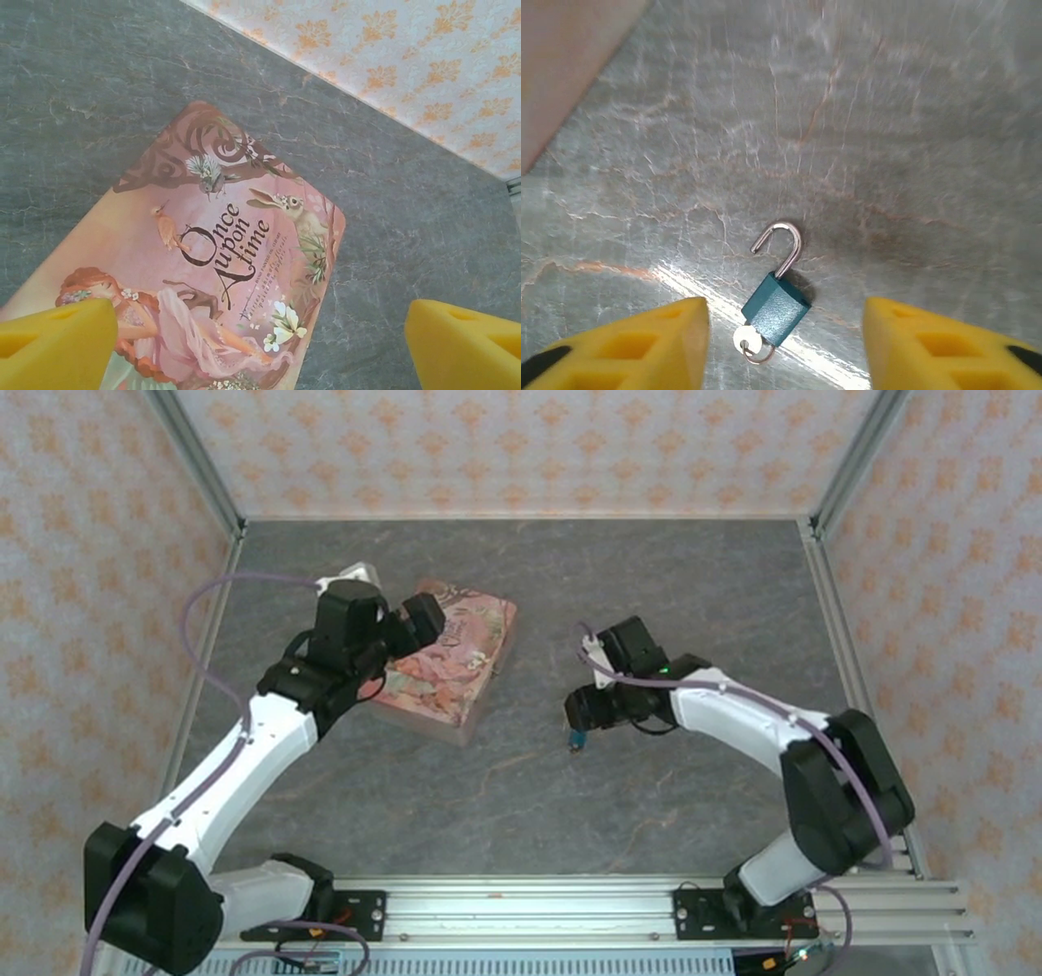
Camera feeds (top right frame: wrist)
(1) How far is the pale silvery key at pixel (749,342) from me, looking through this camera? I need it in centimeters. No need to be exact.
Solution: The pale silvery key at pixel (749,342) sits about 15 cm away.
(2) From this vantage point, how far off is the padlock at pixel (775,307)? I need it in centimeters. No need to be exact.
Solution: Looks like 14 cm.
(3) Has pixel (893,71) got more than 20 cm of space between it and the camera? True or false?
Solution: False
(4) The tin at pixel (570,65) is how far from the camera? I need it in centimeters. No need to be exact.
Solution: The depth is 18 cm.
